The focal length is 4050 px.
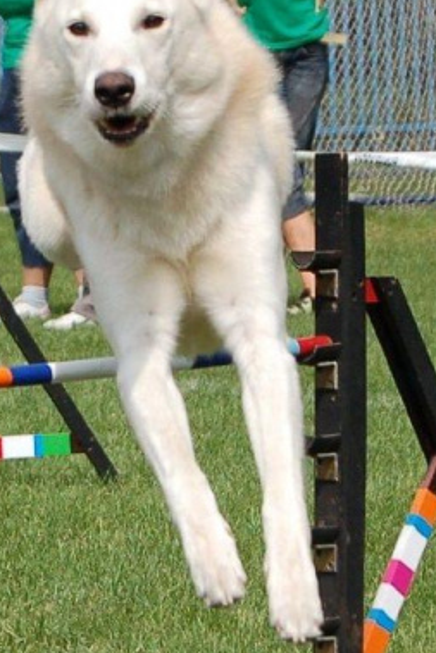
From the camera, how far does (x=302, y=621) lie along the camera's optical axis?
6.50m

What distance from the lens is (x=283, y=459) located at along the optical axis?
692cm

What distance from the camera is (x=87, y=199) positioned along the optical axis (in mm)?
7648

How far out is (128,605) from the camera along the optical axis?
406 inches

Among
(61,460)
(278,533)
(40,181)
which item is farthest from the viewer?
(61,460)

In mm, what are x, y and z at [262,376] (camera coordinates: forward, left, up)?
(7081, -78, -87)

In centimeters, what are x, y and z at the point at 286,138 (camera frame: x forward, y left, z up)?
(843, -14, 39)

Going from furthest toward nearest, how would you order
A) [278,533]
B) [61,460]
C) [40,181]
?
[61,460] > [40,181] > [278,533]

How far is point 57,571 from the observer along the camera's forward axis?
11.0 metres

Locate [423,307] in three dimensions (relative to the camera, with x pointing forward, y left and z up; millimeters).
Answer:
(20819, -1053, 97)

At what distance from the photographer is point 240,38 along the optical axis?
8031 mm

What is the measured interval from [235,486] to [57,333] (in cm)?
642

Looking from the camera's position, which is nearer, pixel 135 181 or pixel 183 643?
pixel 135 181

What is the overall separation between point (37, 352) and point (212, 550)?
6.61 m

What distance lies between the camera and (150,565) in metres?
11.0

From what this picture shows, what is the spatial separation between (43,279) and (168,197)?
43.7ft

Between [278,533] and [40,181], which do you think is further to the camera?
[40,181]

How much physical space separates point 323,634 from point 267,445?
0.34 m

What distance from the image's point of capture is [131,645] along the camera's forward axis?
375 inches

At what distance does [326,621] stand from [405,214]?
2345cm

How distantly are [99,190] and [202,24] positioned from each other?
385mm

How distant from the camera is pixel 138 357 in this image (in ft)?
23.5
